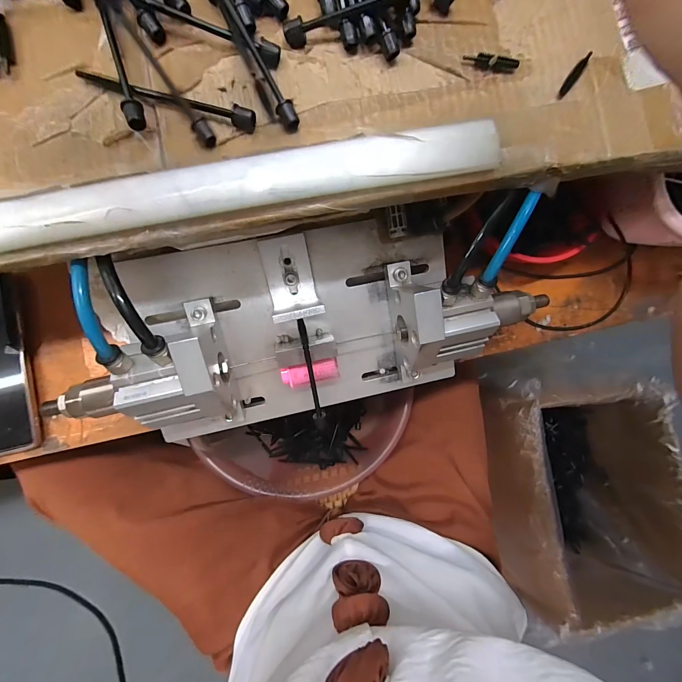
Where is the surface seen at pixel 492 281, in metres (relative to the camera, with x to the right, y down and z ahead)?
(0.108, -0.043, 0.232)

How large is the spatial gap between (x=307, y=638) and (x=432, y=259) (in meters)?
0.362

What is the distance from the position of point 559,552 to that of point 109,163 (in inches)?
32.13

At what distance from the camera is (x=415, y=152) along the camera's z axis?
18.3 cm

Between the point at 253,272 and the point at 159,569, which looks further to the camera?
the point at 159,569

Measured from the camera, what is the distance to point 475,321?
0.808 feet

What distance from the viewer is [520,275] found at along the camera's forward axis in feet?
1.175

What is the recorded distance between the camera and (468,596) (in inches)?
13.34

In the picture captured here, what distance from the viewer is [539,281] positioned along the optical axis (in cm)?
35.5

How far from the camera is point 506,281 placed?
1.164 ft

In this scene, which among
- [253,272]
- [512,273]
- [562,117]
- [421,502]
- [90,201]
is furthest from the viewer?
[421,502]

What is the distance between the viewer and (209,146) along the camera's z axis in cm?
18.8

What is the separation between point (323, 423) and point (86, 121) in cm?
44.4

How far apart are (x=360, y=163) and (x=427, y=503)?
0.425 metres

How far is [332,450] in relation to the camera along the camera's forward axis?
52.5 cm

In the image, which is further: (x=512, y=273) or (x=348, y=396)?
(x=512, y=273)

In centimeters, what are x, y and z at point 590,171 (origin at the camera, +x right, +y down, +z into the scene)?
(16.1, -10.9, 21.0)

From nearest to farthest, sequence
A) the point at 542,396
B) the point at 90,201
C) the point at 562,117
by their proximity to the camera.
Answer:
the point at 90,201
the point at 562,117
the point at 542,396

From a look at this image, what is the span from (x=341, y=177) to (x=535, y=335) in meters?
0.275

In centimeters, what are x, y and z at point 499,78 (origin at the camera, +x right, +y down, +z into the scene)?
(9.8, -16.2, 20.2)

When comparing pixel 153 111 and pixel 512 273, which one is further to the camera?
pixel 512 273

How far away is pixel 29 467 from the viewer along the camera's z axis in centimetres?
37.8

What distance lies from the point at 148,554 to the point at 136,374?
0.278 meters
